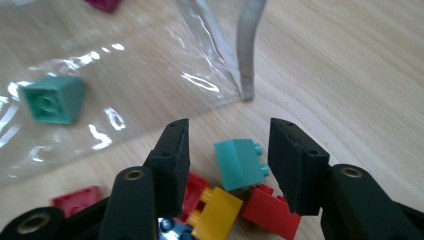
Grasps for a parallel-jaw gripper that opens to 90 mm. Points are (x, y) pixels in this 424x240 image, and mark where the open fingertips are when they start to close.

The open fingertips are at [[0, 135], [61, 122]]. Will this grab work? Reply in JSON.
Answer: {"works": false, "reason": "finger_hits_object"}

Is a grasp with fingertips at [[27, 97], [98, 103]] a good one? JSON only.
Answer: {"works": true}

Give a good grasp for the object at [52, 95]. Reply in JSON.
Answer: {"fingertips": [[34, 72], [96, 131]]}

